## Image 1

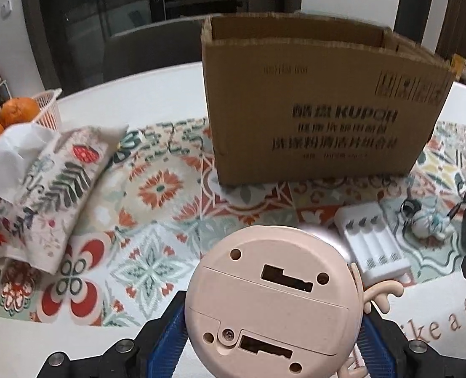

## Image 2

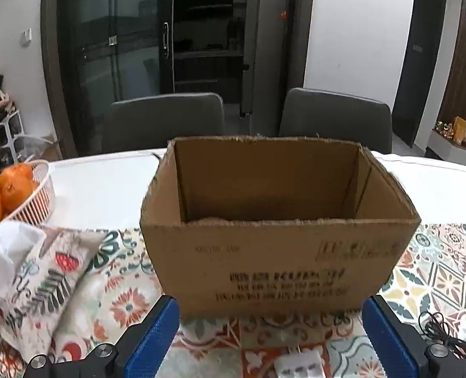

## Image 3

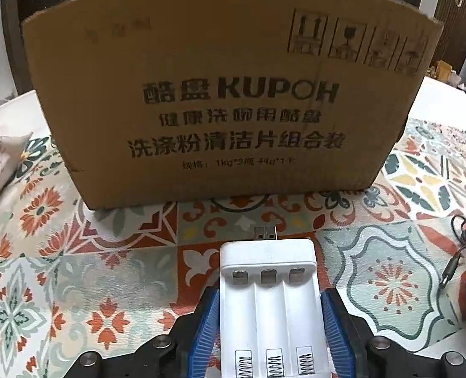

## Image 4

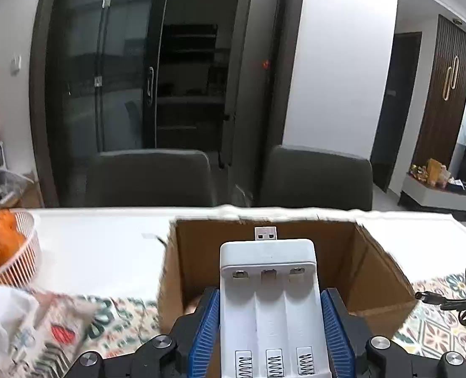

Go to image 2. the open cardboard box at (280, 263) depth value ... 197 millimetres.
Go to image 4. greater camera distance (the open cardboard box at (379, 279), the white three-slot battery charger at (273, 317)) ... The open cardboard box.
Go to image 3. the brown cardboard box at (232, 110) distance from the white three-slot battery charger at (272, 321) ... 106 millimetres.
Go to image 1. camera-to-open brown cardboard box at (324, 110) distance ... 200 millimetres.
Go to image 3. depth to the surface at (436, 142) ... 271 millimetres.
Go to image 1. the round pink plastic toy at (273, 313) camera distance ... 77 millimetres.
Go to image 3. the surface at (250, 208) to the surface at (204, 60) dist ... 107 millimetres.
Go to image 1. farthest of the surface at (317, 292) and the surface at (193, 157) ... The surface at (193, 157).
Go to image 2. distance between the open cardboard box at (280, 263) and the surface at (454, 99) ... 2954 millimetres.
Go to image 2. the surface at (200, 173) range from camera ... 316 millimetres.
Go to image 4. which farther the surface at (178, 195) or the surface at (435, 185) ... The surface at (435, 185).
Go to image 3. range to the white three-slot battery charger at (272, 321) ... 100 millimetres.
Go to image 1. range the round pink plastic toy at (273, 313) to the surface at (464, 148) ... 463 millimetres.
